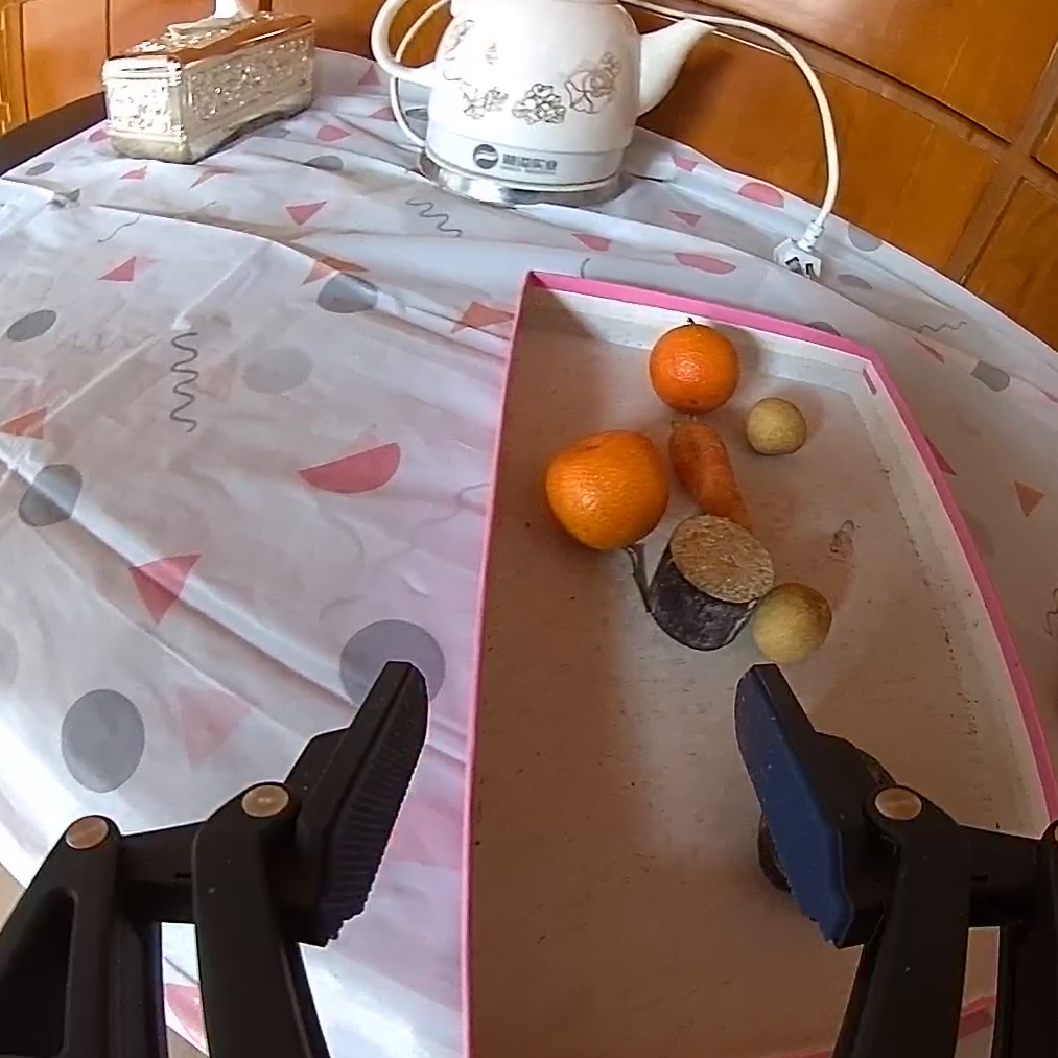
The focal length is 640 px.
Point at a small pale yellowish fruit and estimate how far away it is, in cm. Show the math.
Pixel: (790, 624)
Edges: (760, 653), (819, 594)
Apparent size = √((819 − 760)² + (653 − 594)²) = 83 px
True size ≈ 2.7 cm
Depth = focal length × true size ÷ apparent size = 640 × 2.7 ÷ 83 = 20.8 cm
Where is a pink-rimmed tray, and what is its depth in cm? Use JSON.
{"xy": [633, 954], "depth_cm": 13.6}
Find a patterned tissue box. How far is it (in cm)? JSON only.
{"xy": [186, 91], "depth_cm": 34.3}
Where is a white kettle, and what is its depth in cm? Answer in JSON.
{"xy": [540, 81], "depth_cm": 33.8}
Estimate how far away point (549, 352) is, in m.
0.28
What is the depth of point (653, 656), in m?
0.20
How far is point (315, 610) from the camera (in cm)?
18.3
